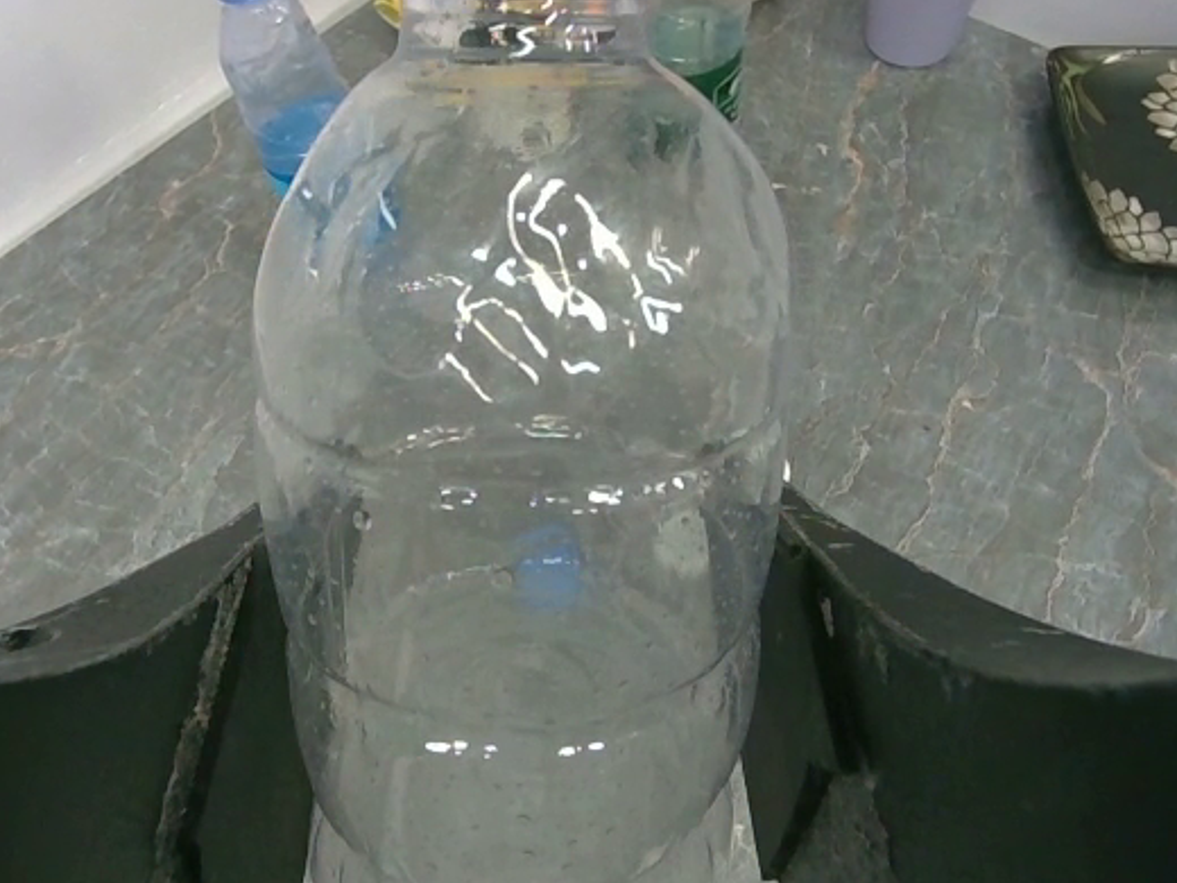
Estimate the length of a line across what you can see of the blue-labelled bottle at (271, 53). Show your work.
Actual size ≈ 4.9 cm
Opposite edges: (224, 75), (315, 34)
Apparent size = √((315 − 224)² + (75 − 34)²) = 100 px
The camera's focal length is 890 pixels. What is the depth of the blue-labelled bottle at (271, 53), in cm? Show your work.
Depth = focal length × actual size / apparent size = 890 × 4.9 / 100 = 43.6 cm
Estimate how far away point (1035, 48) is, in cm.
63.5
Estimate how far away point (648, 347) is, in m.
0.077
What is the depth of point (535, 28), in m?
0.083
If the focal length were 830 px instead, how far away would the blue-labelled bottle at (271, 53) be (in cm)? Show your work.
Depth = focal length × actual size / apparent size = 830 × 4.9 / 100 = 40.7 cm
